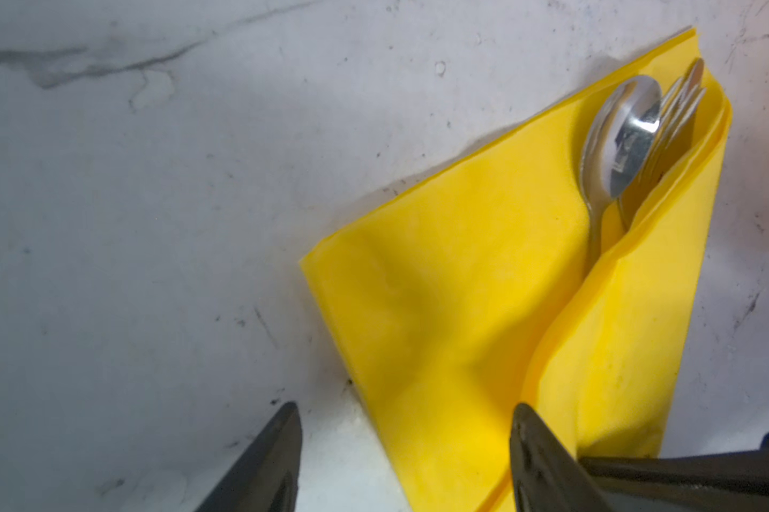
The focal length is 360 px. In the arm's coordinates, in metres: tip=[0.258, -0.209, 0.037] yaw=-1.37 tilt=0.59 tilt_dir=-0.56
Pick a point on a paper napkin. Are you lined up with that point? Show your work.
Paper napkin: pixel (440, 303)
Spot straight below the gripper: (381, 395)
Error right in the image ≈ 0.020 m
Error up in the image ≈ 0.024 m
Image right, in the arm's axes = (cos(yaw), sin(yaw)) = (cos(-1.37), sin(-1.37)) = (0.199, -0.980)
Image up, in the arm's axes = (-sin(yaw), cos(yaw)) = (0.980, 0.199)
Move = error right × image right + error up × image up = 0.020 × (0.199, -0.980) + 0.024 × (0.980, 0.199) = (0.028, -0.015) m
New position = tip + move = (0.258, -0.209) + (0.028, -0.015) = (0.286, -0.224) m
Distance to move = √(0.028² + (-0.015)²) = 0.032 m
Lined up (within 0.02 m)? 0.032 ≥ 0.02, so no
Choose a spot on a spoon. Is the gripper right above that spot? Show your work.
Spoon: pixel (621, 136)
Spot straight below the gripper: (381, 395)
Error right in the image ≈ 0.085 m
Error up in the image ≈ 0.077 m
Image right, in the arm's axes = (cos(yaw), sin(yaw)) = (cos(-1.37), sin(-1.37)) = (0.199, -0.980)
Image up, in the arm's axes = (-sin(yaw), cos(yaw)) = (0.980, 0.199)
Move = error right × image right + error up × image up = 0.085 × (0.199, -0.980) + 0.077 × (0.980, 0.199) = (0.092, -0.068) m
New position = tip + move = (0.258, -0.209) + (0.092, -0.068) = (0.350, -0.277) m
Distance to move = √(0.092² + (-0.068)²) = 0.114 m
Lined up (within 0.02 m)? 0.114 ≥ 0.02, so no
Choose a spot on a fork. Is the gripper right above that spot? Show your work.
Fork: pixel (681, 108)
Spot straight below the gripper: (381, 395)
Error right in the image ≈ 0.131 m
Error up in the image ≈ 0.091 m
Image right, in the arm's axes = (cos(yaw), sin(yaw)) = (cos(-1.37), sin(-1.37)) = (0.199, -0.980)
Image up, in the arm's axes = (-sin(yaw), cos(yaw)) = (0.980, 0.199)
Move = error right × image right + error up × image up = 0.131 × (0.199, -0.980) + 0.091 × (0.980, 0.199) = (0.115, -0.110) m
New position = tip + move = (0.258, -0.209) + (0.115, -0.110) = (0.373, -0.319) m
Distance to move = √(0.115² + (-0.110)²) = 0.159 m
Lined up (within 0.02 m)? 0.159 ≥ 0.02, so no
